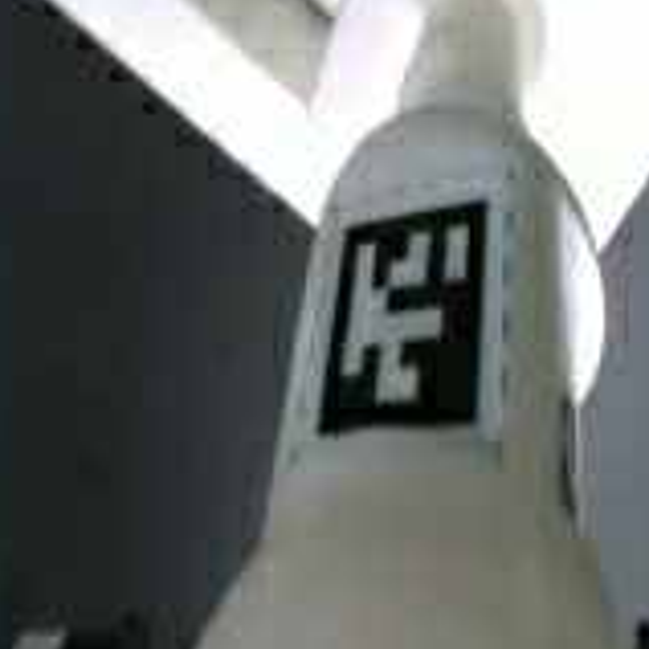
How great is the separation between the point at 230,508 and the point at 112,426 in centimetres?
5.9

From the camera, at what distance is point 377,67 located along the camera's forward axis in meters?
0.160

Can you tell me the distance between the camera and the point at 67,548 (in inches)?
13.59

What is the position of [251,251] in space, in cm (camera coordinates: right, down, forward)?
(-2.8, -1.6, 24.7)

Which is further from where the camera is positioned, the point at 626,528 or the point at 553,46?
the point at 626,528

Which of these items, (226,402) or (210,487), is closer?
(226,402)

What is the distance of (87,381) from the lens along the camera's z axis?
0.289m

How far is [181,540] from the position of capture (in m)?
0.330

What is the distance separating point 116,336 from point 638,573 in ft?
0.792

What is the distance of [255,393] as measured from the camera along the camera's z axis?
0.911 ft

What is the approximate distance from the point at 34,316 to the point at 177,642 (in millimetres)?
145

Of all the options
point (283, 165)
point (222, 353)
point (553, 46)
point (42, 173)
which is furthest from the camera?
point (222, 353)

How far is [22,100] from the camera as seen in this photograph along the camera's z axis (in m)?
0.233

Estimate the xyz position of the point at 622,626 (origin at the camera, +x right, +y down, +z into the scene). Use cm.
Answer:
(14.6, 8.3, 31.1)

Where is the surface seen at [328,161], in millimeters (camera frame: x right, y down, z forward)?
(1, -27, 187)

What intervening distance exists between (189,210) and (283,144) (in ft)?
0.223

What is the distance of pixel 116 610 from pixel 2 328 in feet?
0.403

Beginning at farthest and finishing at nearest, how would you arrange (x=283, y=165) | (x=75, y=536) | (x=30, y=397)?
(x=75, y=536) > (x=30, y=397) > (x=283, y=165)

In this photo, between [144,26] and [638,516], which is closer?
[144,26]

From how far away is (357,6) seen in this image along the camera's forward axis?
154mm

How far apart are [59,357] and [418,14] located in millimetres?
197

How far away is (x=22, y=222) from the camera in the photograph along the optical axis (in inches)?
10.09

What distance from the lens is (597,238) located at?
0.187 m
